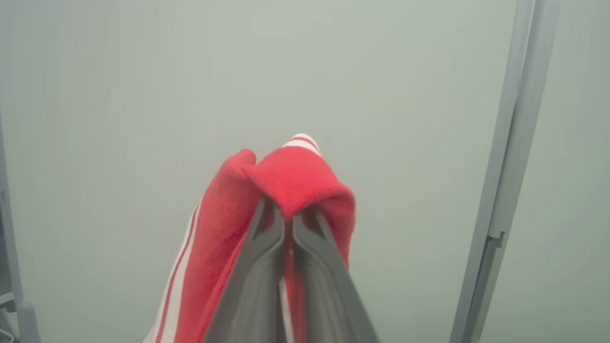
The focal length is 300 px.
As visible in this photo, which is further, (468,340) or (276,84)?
(468,340)

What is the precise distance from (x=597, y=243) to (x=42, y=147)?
112.1cm

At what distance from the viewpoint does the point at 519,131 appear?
570mm

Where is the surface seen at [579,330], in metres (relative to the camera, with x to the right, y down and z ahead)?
(0.590, 0.342, 0.642)

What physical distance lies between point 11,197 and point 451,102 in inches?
35.16

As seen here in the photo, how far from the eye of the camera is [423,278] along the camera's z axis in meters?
0.621

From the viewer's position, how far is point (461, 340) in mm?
659

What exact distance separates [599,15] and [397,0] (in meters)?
0.354

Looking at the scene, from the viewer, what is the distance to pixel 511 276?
2.043ft

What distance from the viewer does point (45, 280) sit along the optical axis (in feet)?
2.059

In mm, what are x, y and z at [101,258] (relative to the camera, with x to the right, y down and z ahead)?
(-428, 184, 614)

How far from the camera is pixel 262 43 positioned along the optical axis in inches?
20.84

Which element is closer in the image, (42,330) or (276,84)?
(276,84)

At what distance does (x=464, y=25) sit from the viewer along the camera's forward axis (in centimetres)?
52.3

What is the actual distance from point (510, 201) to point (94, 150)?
2.670 feet

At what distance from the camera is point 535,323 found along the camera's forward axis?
64.2cm

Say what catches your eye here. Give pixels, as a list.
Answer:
- red garment [292,179]
